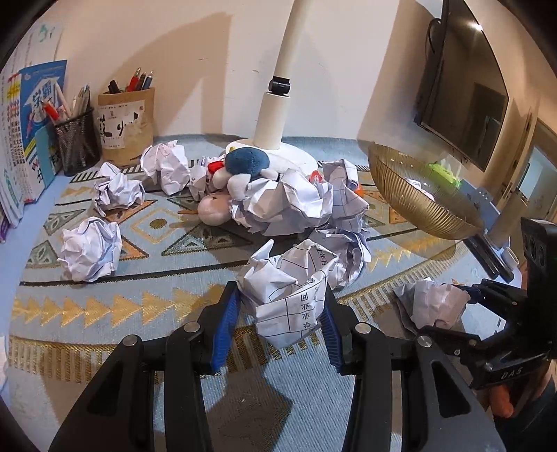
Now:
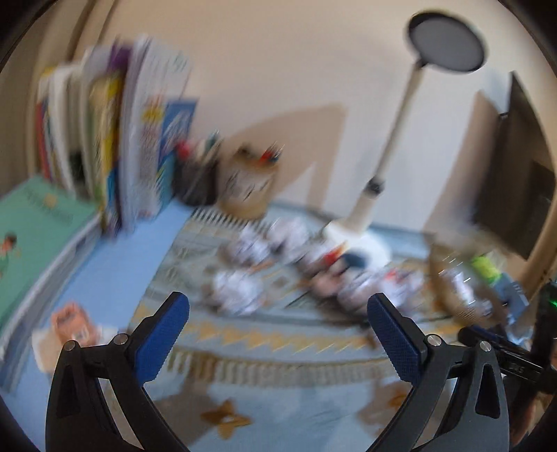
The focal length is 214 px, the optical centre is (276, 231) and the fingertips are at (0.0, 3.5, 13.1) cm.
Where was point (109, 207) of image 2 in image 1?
out of view
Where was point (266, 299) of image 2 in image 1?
[138, 247]
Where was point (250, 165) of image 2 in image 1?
[116, 99]
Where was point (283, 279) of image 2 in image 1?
[162, 218]
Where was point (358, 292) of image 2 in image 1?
[255, 202]
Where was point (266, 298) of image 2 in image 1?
[139, 247]
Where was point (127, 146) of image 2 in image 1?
out of view
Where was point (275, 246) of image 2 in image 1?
[153, 180]
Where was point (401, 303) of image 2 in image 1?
[329, 211]
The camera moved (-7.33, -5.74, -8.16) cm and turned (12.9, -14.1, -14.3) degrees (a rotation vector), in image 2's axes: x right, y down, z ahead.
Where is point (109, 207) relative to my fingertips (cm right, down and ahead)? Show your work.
Match in image 1: out of view, so can't triangulate
Estimated depth: about 23.4 cm
Right of the camera: about -23.6 cm
Down from the camera: about -3.5 cm
From the fingertips = (right, down, depth) - fingertips = (-23.6, -3.5, 23.4) - (0.0, 3.5, 13.1) = (-23.6, -7.0, 10.3) cm
Is that point where the fingertips would close? no
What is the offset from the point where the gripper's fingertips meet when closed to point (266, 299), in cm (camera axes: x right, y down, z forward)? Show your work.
Match in image 1: (138, 247)
Lens distortion: too large to triangulate
Estimated depth: about 26.3 cm
Right of the camera: about -1.3 cm
Down from the camera: about 8.6 cm
From the fingertips = (right, down, depth) - fingertips = (-1.3, 8.6, 26.3) - (0.0, 3.5, 13.1) = (-1.3, 5.1, 13.2) cm
Is that point where the fingertips would close? no
